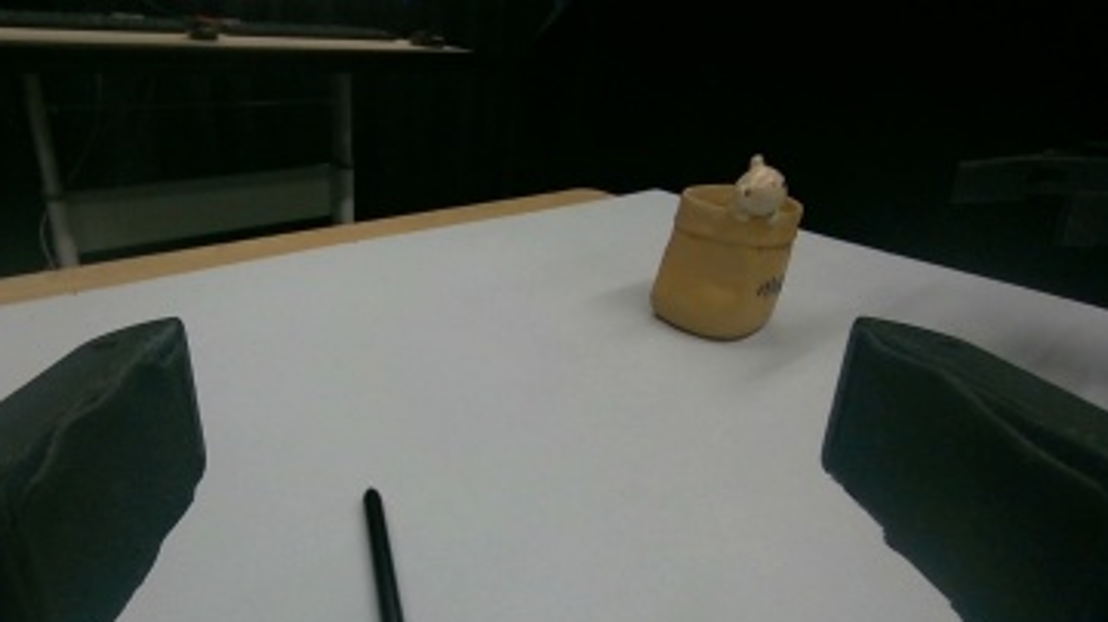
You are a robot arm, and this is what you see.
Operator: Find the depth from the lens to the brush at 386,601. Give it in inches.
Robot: 8.4 inches
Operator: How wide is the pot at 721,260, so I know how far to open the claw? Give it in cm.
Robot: 6.9 centimetres
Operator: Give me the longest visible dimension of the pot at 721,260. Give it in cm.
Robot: 10.8 centimetres
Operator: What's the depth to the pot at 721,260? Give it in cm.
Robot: 39.1 centimetres
